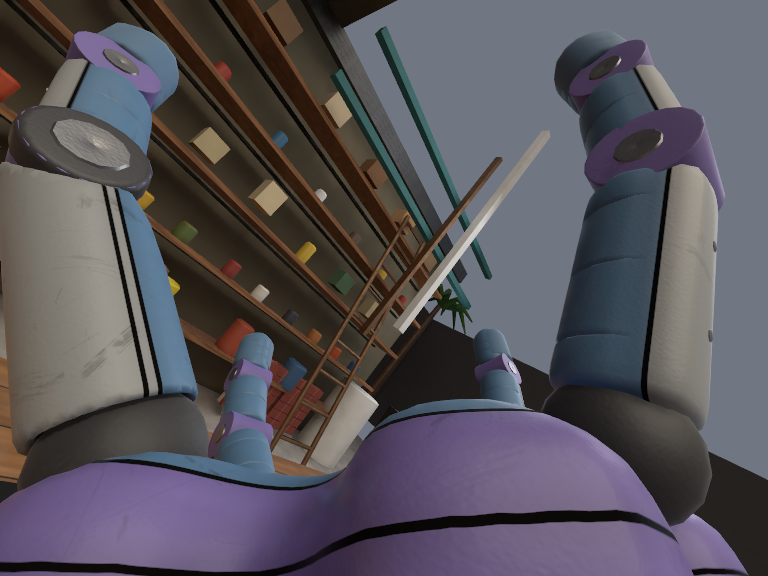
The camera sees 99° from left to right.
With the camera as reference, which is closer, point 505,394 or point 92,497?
point 92,497

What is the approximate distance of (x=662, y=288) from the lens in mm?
54

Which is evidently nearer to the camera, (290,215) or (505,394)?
(505,394)

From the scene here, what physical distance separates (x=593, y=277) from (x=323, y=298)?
145.16 inches

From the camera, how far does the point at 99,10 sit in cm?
210.6

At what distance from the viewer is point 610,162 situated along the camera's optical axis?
7.5 cm

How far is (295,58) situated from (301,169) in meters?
0.931

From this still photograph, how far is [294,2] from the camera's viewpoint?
9.161 feet

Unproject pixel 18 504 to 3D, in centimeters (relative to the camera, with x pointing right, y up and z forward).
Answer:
(-4.0, -2.4, 3.6)

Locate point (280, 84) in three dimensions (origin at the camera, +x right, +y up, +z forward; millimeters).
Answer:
(-849, 1668, 2688)

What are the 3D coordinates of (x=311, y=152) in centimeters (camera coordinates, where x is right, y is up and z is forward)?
(-72.2, 134.9, 326.4)

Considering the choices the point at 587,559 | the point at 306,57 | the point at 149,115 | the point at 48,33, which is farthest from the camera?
the point at 306,57

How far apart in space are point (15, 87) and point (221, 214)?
4.432ft

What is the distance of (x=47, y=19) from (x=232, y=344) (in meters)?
2.171

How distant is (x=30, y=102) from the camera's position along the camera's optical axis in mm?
2034

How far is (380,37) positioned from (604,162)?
10.385 feet

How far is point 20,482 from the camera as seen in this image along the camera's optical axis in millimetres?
44

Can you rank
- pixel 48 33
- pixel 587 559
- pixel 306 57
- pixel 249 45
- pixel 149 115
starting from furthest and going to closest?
pixel 306 57 > pixel 249 45 > pixel 48 33 > pixel 149 115 > pixel 587 559

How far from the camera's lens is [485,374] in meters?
0.192

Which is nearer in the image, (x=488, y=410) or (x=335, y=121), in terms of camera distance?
(x=488, y=410)

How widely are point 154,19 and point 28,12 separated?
0.593 metres

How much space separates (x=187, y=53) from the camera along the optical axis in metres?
2.132

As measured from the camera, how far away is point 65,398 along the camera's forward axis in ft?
0.149
